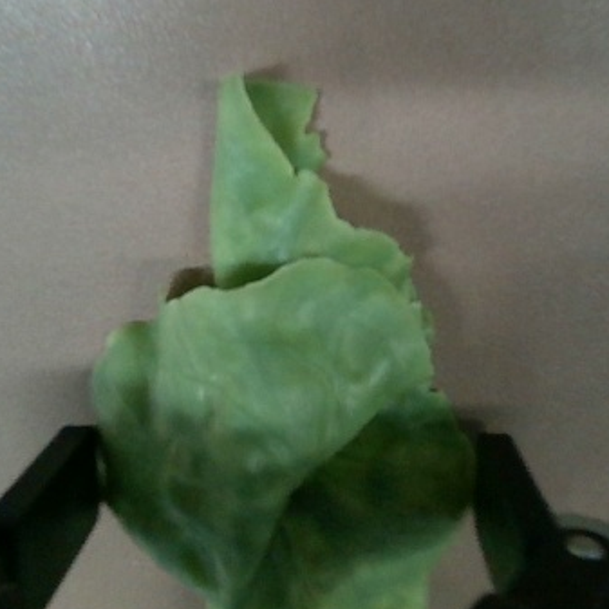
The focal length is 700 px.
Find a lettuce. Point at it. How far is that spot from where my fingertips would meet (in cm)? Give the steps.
Where the fingertips would meet: pixel (287, 471), depth ≈ 16.4 cm
Lettuce: pixel (286, 461), depth ≈ 11.9 cm
Forward = object depth - fingertip depth = 11.9 - 16.4 = -4.5 cm
Right of the fingertips ≈ 0.3 cm
Down from the fingertips ≈ -1.9 cm
Distance = √(forward² + right² + down²) = √((-4.5)² + 0.3² + (-1.9)²) = 4.9 cm
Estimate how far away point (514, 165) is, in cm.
13.0
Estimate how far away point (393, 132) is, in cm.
12.9
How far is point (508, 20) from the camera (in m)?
0.122
